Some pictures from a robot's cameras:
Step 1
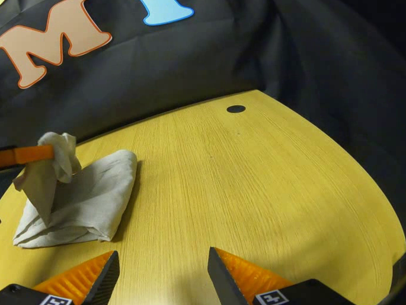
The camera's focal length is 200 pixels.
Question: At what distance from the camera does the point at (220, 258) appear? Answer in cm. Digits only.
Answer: 11.5

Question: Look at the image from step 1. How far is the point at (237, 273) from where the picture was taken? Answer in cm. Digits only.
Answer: 9.4

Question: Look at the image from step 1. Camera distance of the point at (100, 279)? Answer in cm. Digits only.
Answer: 7.3

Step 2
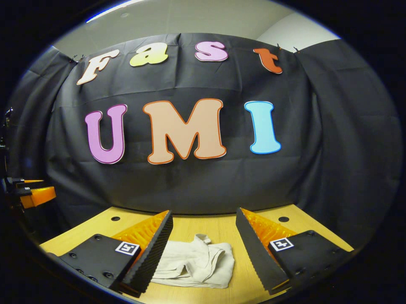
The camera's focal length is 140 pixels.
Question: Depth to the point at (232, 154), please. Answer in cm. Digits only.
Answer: 41.0

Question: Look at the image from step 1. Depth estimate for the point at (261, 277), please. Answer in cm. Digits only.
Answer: 8.8

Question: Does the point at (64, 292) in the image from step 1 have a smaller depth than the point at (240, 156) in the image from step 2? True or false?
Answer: true

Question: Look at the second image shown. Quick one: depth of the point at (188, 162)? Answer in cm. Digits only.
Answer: 40.6

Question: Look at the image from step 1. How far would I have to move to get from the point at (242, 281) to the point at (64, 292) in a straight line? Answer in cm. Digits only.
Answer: 10.0

